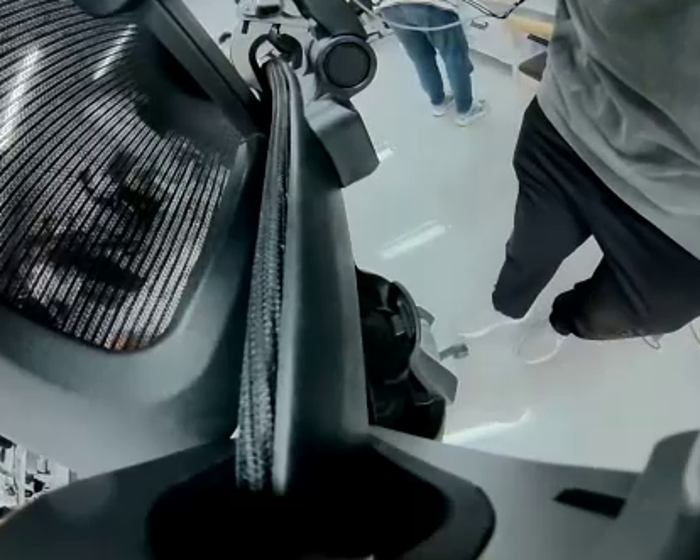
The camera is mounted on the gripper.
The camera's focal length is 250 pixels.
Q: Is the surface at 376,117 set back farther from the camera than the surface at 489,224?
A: Yes.
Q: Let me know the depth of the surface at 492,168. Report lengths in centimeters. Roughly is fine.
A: Approx. 123 centimetres.
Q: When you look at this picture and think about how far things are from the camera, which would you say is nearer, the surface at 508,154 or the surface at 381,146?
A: The surface at 508,154.
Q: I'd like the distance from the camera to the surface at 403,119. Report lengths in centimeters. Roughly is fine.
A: Approx. 155 centimetres.
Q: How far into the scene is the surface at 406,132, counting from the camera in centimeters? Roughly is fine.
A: Approx. 151 centimetres.
